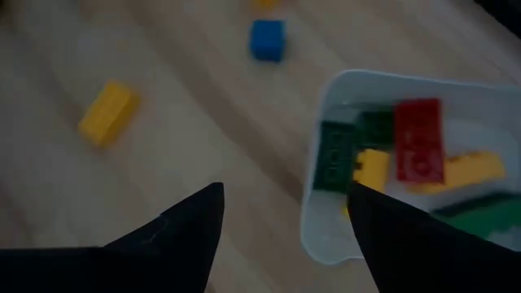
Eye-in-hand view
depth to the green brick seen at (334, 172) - 24 centimetres
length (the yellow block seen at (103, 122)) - 7 centimetres
